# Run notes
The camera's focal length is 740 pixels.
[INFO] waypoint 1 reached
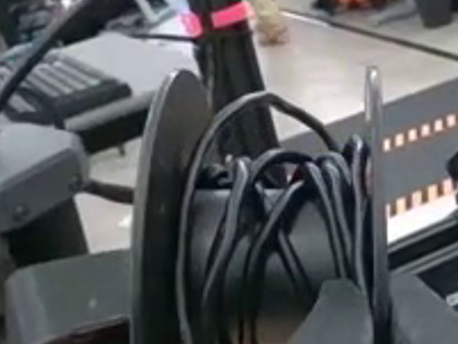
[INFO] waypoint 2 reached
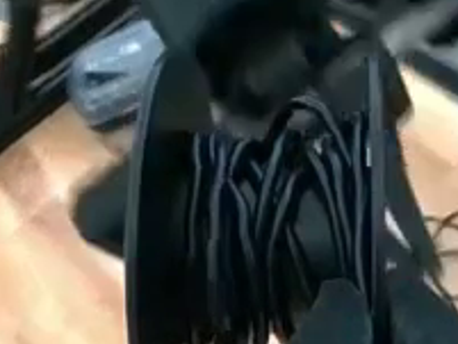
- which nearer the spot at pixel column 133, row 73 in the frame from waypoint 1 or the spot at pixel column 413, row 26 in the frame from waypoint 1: spot at pixel column 133, row 73 in the frame from waypoint 1
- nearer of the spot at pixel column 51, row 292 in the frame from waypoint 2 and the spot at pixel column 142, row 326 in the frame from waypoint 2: spot at pixel column 142, row 326 in the frame from waypoint 2
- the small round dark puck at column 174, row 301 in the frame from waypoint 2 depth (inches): 4.8
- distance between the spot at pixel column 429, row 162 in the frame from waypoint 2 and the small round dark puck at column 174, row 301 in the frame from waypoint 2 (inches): 13.0
